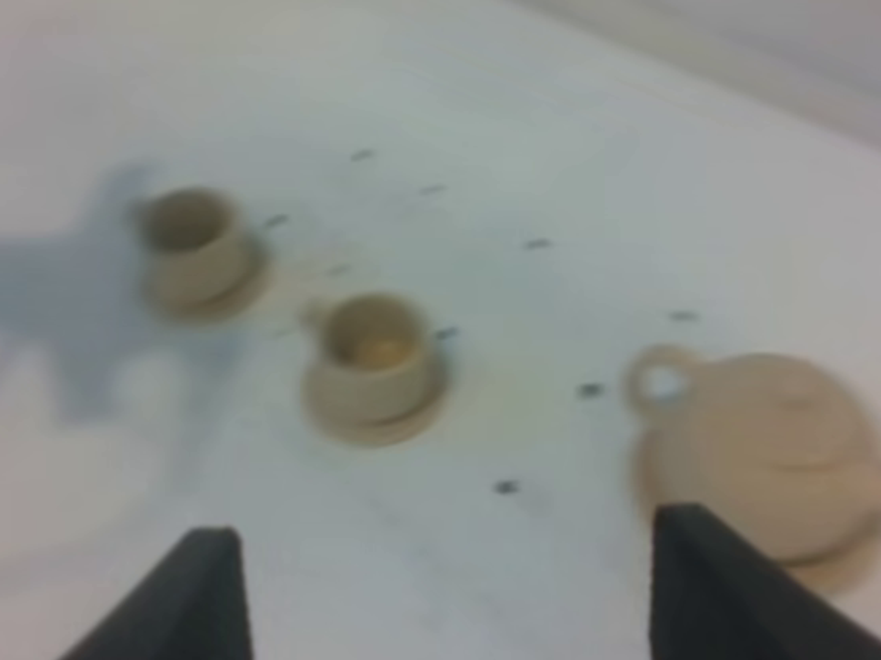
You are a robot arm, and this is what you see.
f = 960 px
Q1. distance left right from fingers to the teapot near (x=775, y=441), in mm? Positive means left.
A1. -146

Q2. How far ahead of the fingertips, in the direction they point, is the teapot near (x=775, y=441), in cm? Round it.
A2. 22

